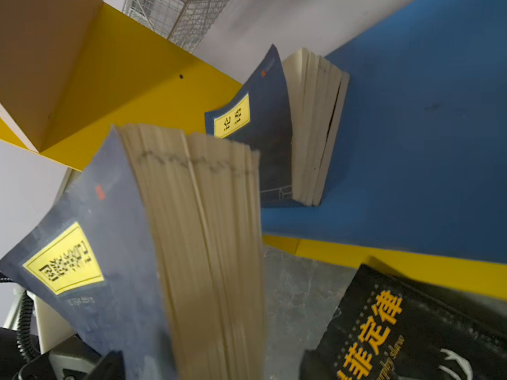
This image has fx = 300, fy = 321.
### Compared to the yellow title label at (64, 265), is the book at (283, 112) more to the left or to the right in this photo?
Right.

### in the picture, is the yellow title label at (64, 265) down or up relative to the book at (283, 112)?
Down.

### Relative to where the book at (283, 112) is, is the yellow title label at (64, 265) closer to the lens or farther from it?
Closer.

